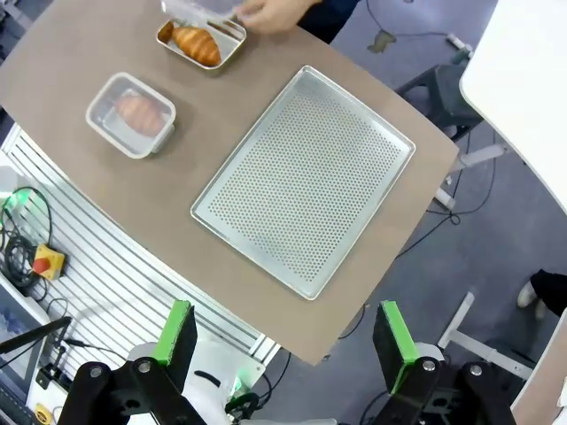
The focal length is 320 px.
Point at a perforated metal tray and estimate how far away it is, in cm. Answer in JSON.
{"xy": [303, 180], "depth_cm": 64.4}
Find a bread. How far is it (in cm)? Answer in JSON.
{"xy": [197, 43], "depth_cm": 59.6}
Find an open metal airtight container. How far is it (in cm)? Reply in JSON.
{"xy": [222, 42], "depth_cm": 64.3}
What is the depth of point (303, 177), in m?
0.644
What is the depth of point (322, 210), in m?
0.643
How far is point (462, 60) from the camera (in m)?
1.605
